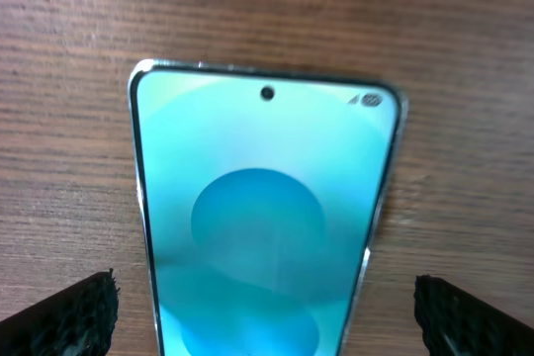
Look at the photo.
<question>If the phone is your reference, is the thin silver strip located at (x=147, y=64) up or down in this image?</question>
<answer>up</answer>
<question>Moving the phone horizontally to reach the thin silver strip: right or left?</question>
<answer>left</answer>
